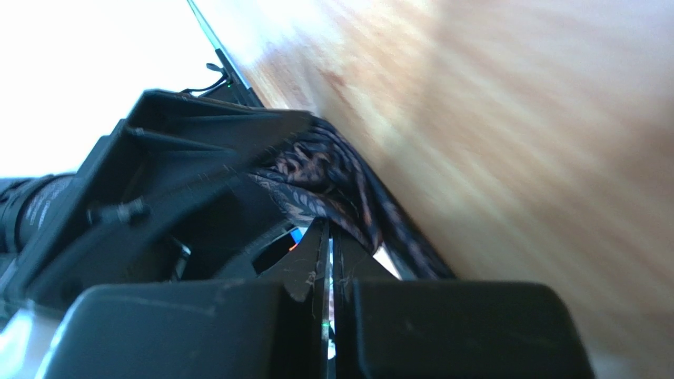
Input: depth from camera for pixel [442, 205]
Tell me briefly.
Output: Close to 0.089 m.
Input: How distant is pixel [622, 247] from pixel [442, 205]? Answer in a sentence.
Output: The distance is about 0.046 m.
Input: From the camera's point of view, is pixel [104, 274] more than 0.057 m away? (Y/N)
Output: Y
Input: Does pixel [191, 115] sit beyond the 0.2 m mark from the camera? (Y/N)
Output: N
Input: what's the real distance pixel [104, 274] to pixel [556, 233]
Answer in a sentence.
Output: I get 0.139 m.
Input: Estimate depth: pixel [556, 233]. Answer in a sentence.
Output: The camera is 0.055 m from pixel [556, 233].
Input: Tell which is farther away: pixel [622, 247] or pixel [428, 231]. Answer in a sentence.
Output: Pixel [428, 231] is more distant.
